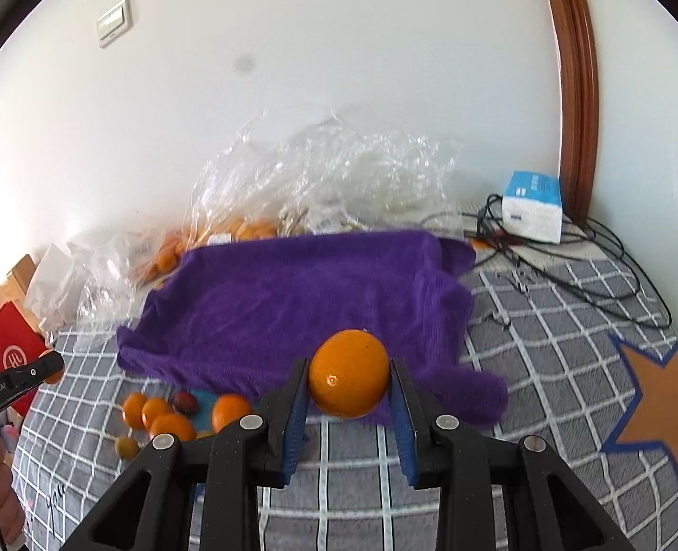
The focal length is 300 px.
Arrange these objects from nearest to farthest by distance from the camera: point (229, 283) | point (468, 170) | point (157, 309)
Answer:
point (157, 309), point (229, 283), point (468, 170)

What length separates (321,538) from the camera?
0.439ft

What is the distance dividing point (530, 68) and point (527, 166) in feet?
0.628

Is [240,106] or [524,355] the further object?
[240,106]

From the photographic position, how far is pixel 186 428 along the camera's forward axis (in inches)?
7.52

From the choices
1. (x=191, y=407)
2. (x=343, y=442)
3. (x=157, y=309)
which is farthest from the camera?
(x=157, y=309)

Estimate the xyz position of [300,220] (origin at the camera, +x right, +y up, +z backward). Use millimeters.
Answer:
(-54, 76, -404)

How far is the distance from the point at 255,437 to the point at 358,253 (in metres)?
0.299

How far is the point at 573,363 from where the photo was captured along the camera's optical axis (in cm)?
18.8

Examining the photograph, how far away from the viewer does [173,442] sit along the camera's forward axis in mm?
63

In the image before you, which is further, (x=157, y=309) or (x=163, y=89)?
(x=163, y=89)

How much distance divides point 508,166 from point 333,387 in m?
0.518

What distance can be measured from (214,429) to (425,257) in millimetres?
257

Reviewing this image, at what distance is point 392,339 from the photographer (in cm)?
25.6

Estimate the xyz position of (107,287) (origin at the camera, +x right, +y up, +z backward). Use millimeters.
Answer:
(-386, -13, -381)

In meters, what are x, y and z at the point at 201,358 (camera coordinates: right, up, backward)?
(-0.144, -0.085, -0.277)

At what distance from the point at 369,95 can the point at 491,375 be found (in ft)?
1.382

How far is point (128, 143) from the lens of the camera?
43.2 cm

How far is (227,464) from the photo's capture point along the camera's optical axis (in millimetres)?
57

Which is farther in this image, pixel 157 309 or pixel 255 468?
pixel 157 309

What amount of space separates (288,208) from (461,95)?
0.339 meters

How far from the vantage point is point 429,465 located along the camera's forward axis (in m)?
0.062

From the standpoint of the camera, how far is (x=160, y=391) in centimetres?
25.3
